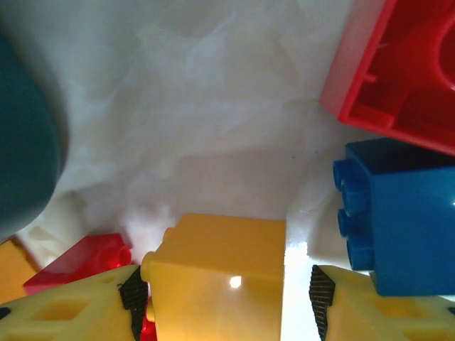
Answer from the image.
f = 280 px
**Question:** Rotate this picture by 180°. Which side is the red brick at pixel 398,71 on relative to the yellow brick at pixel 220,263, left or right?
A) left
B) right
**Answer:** A

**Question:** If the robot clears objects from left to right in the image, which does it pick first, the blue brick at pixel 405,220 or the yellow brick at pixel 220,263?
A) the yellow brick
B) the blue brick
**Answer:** A

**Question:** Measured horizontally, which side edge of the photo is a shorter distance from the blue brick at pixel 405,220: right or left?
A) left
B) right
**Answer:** B

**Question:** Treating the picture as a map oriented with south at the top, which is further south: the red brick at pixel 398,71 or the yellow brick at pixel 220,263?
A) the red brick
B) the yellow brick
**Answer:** A

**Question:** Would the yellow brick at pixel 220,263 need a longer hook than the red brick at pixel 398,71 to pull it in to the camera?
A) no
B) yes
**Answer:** B

